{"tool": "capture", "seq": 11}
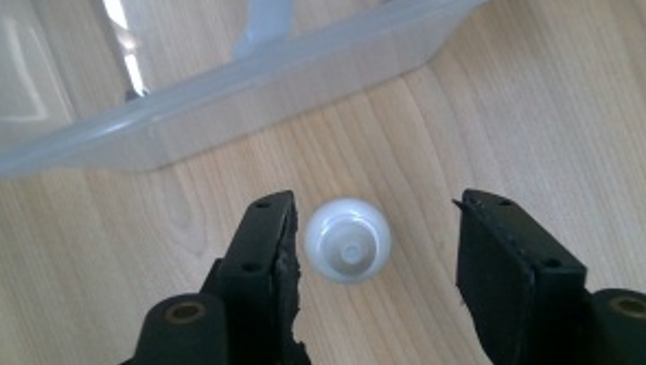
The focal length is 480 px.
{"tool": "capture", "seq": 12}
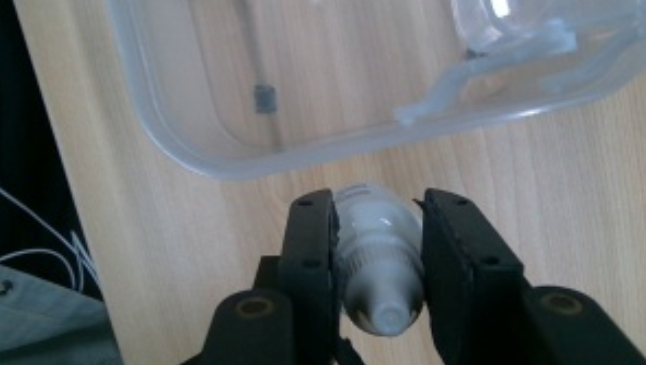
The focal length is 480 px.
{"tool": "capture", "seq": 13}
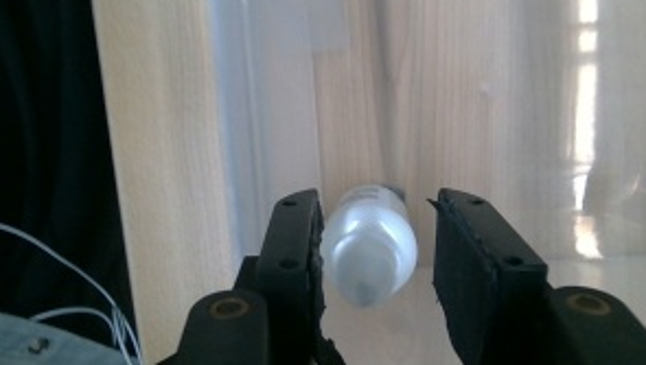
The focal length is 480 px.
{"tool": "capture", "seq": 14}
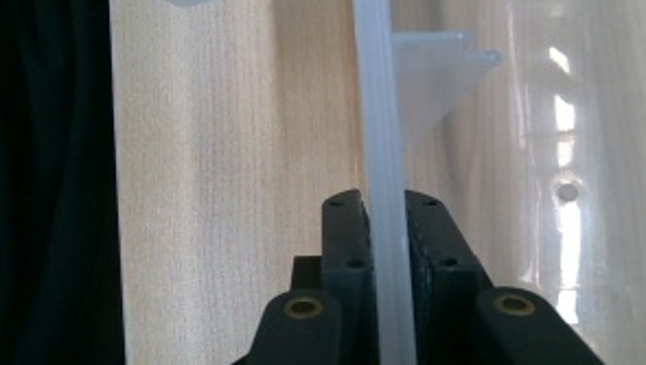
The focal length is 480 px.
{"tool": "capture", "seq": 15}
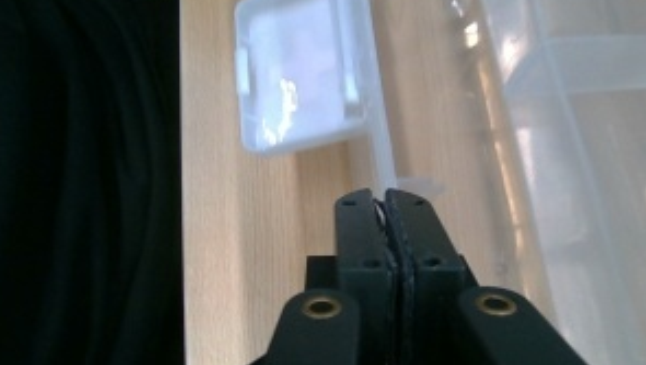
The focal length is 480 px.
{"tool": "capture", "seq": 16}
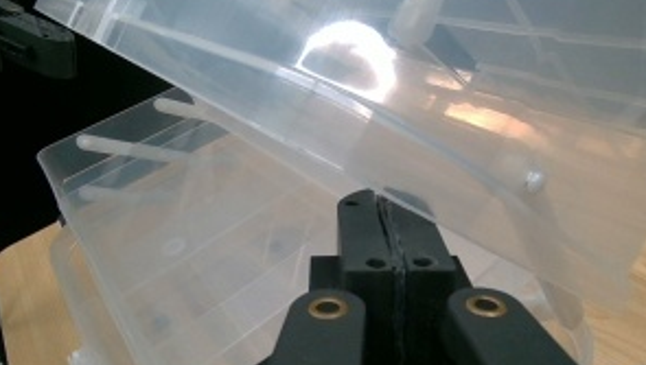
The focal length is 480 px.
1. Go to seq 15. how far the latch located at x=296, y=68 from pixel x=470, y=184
Straight line: 11.8 centimeters.
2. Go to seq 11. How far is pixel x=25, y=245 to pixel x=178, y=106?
Looks like 14.7 centimeters.
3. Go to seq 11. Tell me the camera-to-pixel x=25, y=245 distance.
Approximately 21.7 centimeters.
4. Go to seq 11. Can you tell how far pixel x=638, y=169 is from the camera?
It's 21.3 centimeters away.
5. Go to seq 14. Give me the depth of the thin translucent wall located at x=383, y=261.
The thin translucent wall located at x=383, y=261 sits about 6.5 centimeters away.
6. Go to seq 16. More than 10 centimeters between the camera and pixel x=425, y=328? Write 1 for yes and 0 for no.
0
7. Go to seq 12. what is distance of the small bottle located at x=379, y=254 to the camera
Depth: 9.3 centimeters.
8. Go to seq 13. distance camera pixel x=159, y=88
Maybe 20.1 centimeters.
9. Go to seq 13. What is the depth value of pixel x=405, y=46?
Roughly 18.8 centimeters from the viewpoint.
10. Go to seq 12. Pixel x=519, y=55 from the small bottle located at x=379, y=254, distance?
I get 21.5 centimeters.
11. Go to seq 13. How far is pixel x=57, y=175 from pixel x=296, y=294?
roughly 19.5 centimeters
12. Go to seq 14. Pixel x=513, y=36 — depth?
That's 16.8 centimeters.
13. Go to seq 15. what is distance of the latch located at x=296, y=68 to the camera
Depth: 18.9 centimeters.
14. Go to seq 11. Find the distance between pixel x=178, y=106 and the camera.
Roughly 11.8 centimeters from the viewpoint.
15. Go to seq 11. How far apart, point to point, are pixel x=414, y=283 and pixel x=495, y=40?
It comes to 11.6 centimeters.
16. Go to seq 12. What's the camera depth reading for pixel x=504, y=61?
Looks like 26.4 centimeters.
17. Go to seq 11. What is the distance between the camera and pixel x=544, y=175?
Somewhere near 21.4 centimeters.
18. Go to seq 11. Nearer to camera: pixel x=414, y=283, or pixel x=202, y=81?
Going with pixel x=202, y=81.
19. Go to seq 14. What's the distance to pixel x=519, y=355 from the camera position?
Depth: 5.6 centimeters.
